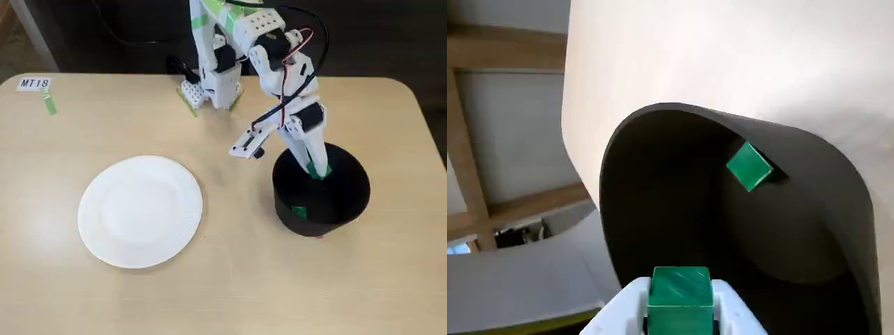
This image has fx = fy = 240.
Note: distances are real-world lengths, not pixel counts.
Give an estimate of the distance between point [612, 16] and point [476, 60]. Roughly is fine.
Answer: 0.48 m
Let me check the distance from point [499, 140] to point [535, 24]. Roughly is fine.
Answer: 0.31 m
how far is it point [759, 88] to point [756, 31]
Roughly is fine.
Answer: 0.03 m
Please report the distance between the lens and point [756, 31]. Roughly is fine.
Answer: 0.12 m
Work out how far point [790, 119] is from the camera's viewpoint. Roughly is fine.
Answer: 0.12 m
